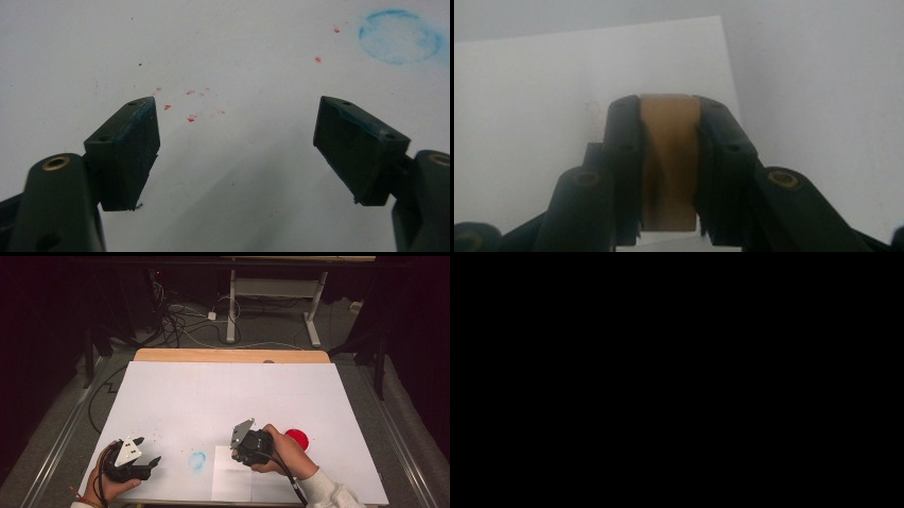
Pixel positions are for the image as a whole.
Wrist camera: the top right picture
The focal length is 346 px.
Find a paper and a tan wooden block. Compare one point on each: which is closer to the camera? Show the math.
Paper: pixel (508, 132), depth ≈ 15.6 cm
Tan wooden block: pixel (668, 164), depth ≈ 9.6 cm
Compare the depths: 9.6 < 15.6
Closer: tan wooden block
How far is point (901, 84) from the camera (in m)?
0.182
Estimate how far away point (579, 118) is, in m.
0.161
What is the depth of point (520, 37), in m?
0.163
